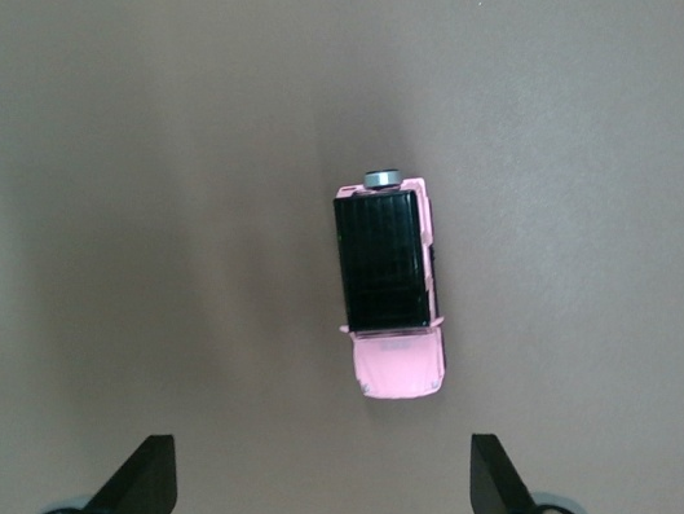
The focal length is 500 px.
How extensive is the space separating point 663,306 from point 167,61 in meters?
0.325

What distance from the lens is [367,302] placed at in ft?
0.850

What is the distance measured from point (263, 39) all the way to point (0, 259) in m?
0.239

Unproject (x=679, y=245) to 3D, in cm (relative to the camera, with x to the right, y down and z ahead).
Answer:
(18.4, -0.6, 26.6)

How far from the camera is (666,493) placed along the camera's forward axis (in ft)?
0.936

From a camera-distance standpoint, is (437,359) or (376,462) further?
(376,462)

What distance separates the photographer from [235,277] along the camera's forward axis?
0.321 meters

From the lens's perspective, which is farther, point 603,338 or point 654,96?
point 603,338

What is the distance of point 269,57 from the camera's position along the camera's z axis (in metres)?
0.297

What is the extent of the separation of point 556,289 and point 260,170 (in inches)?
7.41

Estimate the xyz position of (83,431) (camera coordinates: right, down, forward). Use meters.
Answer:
(-0.184, 0.124, 0.360)

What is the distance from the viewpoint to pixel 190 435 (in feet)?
1.125

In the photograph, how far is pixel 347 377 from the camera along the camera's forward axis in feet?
1.036

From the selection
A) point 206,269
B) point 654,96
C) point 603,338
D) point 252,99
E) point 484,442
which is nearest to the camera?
point 484,442

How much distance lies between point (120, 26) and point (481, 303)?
0.914 ft

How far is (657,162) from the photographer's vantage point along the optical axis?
262 mm

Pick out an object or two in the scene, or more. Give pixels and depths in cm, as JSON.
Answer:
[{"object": "jeep", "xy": [388, 289], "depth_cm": 25.5}]

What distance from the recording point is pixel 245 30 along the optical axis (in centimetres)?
29.8
